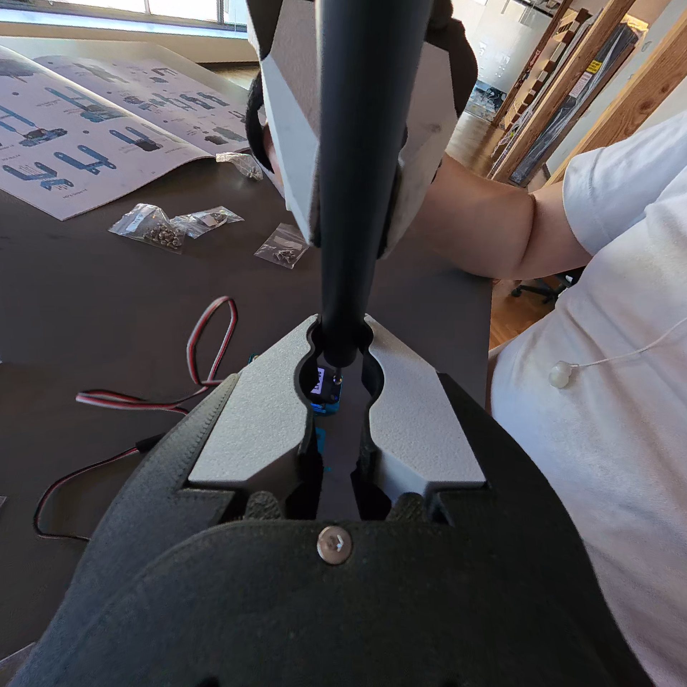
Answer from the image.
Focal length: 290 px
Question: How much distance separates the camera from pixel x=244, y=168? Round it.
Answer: 36 cm

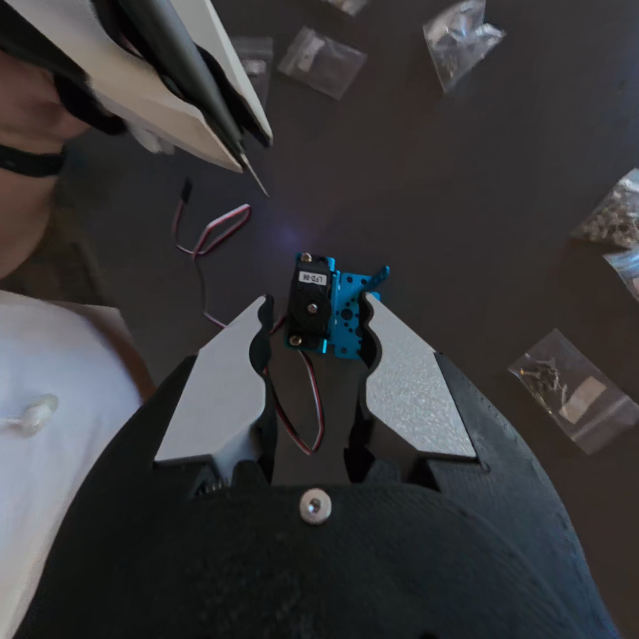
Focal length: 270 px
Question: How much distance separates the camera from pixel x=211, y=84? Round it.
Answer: 12 cm

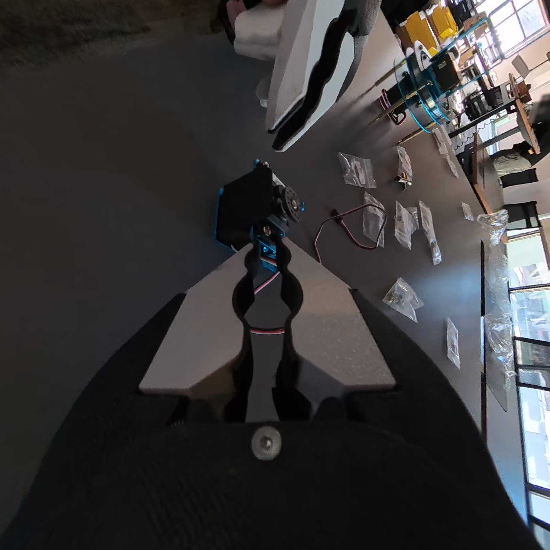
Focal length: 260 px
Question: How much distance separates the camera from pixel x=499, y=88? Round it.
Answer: 382 cm

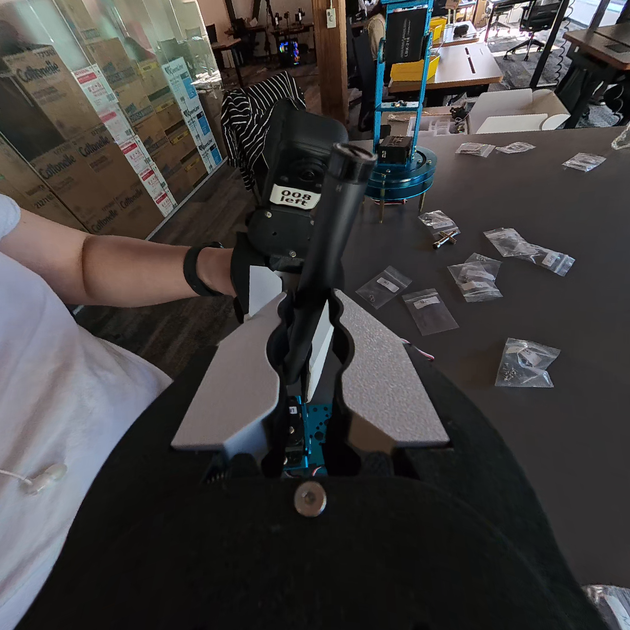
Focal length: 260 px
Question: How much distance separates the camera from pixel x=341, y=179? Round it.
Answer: 10 cm

